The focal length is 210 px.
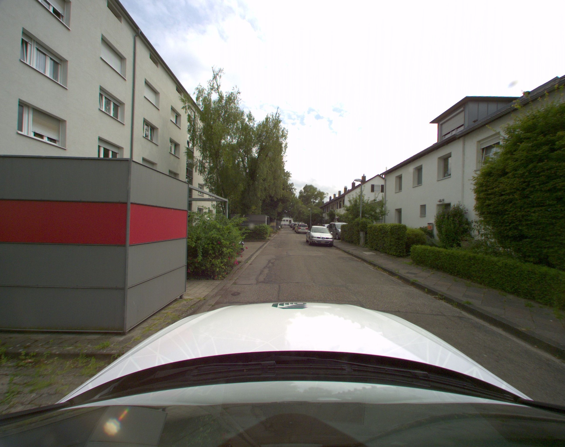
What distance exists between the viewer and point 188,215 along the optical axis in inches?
172

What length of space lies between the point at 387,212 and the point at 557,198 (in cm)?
1287

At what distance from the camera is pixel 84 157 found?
270cm

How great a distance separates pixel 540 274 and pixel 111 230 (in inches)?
288

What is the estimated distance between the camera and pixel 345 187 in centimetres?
4648

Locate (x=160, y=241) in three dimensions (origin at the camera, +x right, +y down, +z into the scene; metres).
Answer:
(-2.06, 0.32, 3.47)

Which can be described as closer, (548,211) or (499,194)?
(548,211)

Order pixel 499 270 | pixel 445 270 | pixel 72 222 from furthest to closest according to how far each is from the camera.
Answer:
pixel 445 270
pixel 499 270
pixel 72 222

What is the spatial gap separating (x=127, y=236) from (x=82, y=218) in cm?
64

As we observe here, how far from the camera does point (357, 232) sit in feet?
48.7

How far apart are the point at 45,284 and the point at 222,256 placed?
3624 millimetres

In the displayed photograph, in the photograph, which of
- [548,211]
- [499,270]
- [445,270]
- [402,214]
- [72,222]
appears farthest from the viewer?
[402,214]

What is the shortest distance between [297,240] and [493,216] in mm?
14348

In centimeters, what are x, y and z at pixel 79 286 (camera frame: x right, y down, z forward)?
(-270, 83, 276)

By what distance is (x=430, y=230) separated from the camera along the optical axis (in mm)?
12643

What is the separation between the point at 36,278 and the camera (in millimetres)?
2788

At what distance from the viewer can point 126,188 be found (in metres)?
2.76

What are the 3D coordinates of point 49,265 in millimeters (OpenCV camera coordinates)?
(-3082, 556, 2750)

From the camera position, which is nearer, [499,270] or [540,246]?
[540,246]

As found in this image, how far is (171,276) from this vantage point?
378cm

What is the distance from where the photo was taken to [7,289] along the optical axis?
108 inches

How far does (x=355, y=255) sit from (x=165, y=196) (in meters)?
9.07

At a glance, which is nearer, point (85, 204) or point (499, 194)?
point (85, 204)
